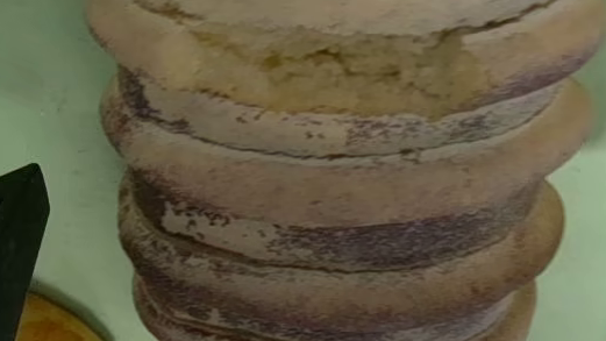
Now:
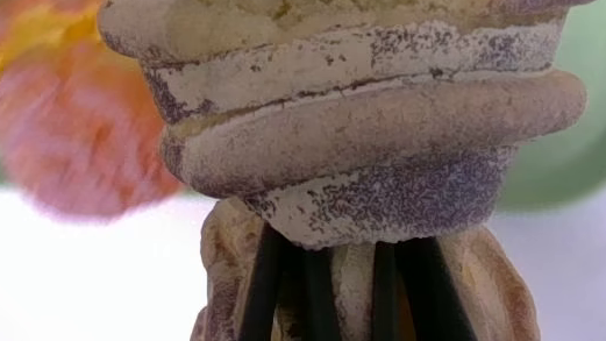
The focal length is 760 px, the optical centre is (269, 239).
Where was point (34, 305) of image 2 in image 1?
out of view
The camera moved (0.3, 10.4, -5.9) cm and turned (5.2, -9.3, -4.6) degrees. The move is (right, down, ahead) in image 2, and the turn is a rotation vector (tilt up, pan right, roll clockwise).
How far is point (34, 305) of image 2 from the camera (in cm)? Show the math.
Same point in image 1: out of view, so can't triangulate
Depth by eye ~ 32.9 cm
